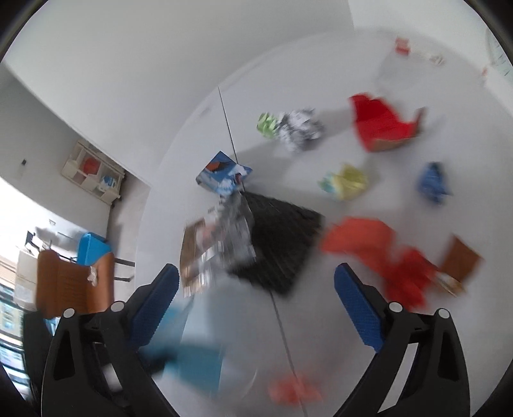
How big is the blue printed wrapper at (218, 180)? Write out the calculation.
True span ≈ 5.1 cm
Opposite edges: (210, 191), (234, 161)
Span in pixels = √((234 - 210)² + (191 - 161)²) = 38 px
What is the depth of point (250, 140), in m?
0.285
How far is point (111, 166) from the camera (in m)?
1.855
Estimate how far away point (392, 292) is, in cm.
12.7
